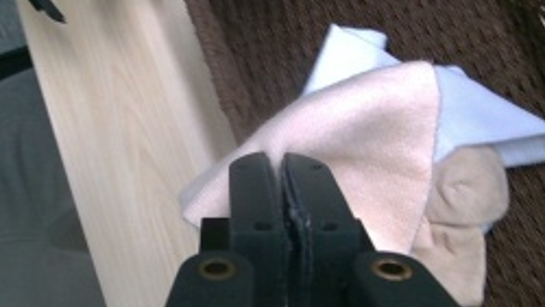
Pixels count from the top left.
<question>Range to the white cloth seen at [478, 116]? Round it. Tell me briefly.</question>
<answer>Looking through the camera, the white cloth seen at [478, 116] is about 0.37 meters away.</answer>
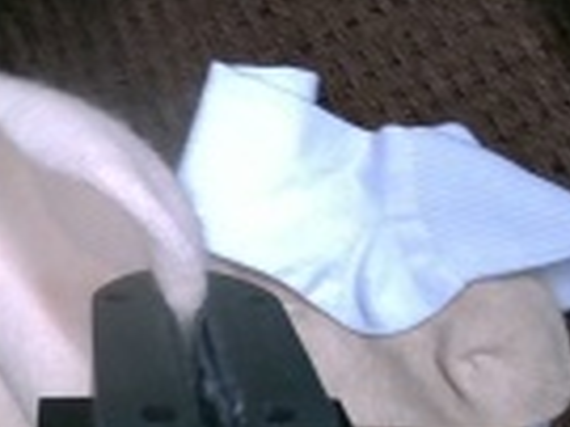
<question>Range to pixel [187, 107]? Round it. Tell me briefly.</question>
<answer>Looking through the camera, pixel [187, 107] is about 0.41 meters away.</answer>
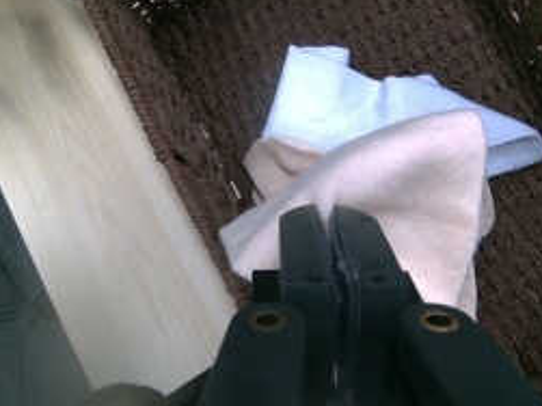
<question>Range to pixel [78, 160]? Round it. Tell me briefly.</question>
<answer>Looking through the camera, pixel [78, 160] is about 0.39 meters away.</answer>
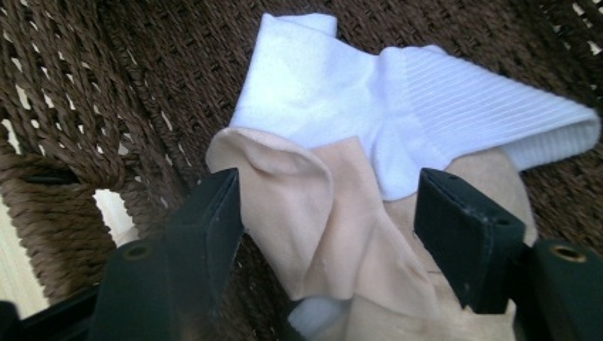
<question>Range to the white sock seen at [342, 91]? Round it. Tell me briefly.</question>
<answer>Looking through the camera, the white sock seen at [342, 91] is about 0.19 meters away.</answer>
